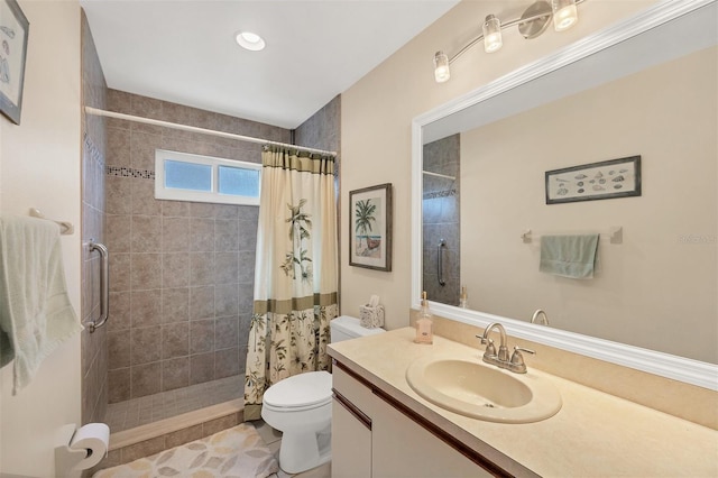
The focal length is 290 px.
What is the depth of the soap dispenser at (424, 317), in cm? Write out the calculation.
Edges: (424, 291), (424, 344)
Physical span ≈ 25.6 cm
Span in the image = 344 - 291 = 53 px
Distance from the camera = focal length · physical span / span in the image = 290 · 25.6 / 53 = 140.1 cm
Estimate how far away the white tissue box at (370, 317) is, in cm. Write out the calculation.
Edges: (359, 316), (384, 316)
Physical span ≈ 15.8 cm
Span in the image = 384 - 359 = 25 px
Distance from the camera = focal length · physical span / span in the image = 290 · 15.8 / 25 = 183.3 cm
